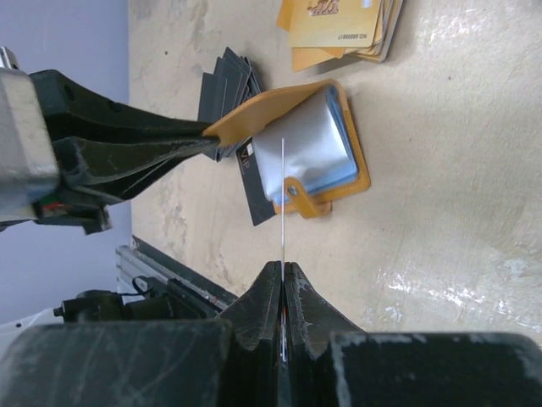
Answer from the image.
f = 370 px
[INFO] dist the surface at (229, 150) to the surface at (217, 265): 6 in
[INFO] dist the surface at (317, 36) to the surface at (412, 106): 4 in
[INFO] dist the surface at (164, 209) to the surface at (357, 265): 15 in
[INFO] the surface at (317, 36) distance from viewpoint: 10 in
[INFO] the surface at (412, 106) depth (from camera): 9 in
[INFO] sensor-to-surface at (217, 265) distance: 18 in
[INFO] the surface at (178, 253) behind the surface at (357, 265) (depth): 11 in
